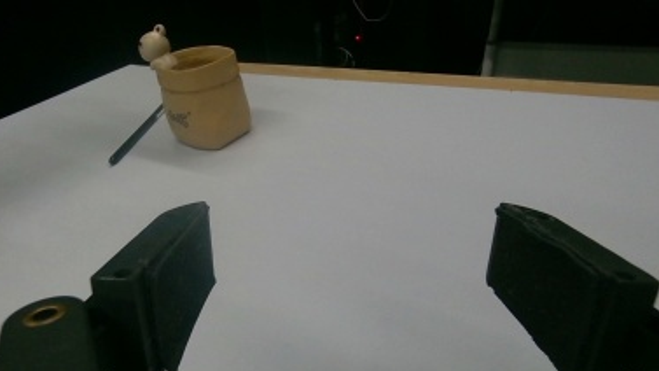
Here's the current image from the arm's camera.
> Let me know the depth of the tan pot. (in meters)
0.324
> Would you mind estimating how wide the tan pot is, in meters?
0.074
